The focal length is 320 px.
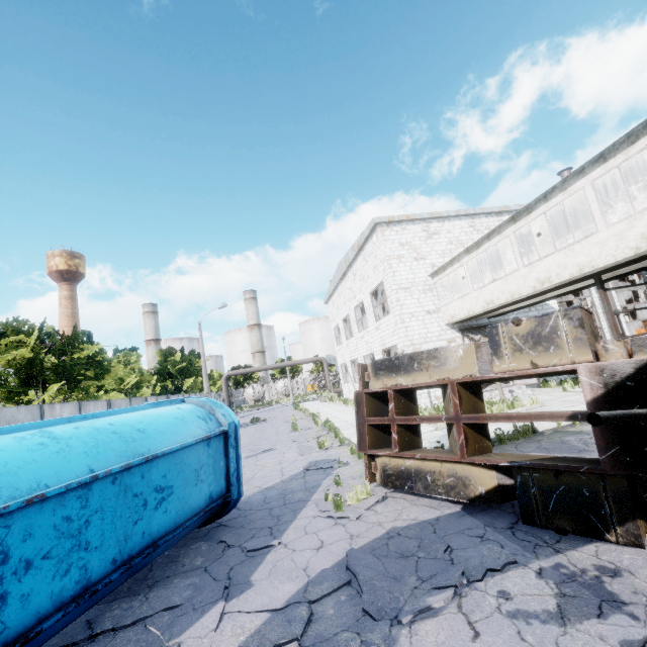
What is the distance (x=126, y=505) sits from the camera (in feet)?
15.1

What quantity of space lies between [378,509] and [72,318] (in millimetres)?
91057

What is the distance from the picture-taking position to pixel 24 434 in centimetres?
427

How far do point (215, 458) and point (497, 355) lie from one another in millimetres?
5784

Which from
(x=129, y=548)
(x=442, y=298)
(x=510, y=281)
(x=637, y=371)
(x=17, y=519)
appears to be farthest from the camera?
(x=442, y=298)

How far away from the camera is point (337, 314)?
108ft

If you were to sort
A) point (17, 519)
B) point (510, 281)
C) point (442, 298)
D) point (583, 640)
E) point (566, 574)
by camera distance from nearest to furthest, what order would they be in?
1. point (583, 640)
2. point (17, 519)
3. point (566, 574)
4. point (510, 281)
5. point (442, 298)

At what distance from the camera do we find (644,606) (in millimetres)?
3150

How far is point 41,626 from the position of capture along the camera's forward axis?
3.41m

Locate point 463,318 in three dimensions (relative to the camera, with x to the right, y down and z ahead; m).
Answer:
(7.57, -0.25, 17.50)

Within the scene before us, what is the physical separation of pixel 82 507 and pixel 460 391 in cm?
589

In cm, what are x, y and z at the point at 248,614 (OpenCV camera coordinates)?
(-93, 358, 399)

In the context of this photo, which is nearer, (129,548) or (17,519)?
(17,519)

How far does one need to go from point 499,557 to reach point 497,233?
12.7 metres

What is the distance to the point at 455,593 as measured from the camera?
12.1 feet

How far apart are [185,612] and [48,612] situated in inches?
59.3

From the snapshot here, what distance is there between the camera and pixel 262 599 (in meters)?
4.21

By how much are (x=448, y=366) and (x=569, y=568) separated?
323 centimetres

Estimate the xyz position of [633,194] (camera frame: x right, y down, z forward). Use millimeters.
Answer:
(11179, -4651, 11672)

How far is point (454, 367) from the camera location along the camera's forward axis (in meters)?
6.21

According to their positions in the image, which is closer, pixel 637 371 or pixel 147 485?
pixel 637 371

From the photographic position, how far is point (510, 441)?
30.5 ft

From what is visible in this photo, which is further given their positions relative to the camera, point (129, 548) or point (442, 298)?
point (442, 298)
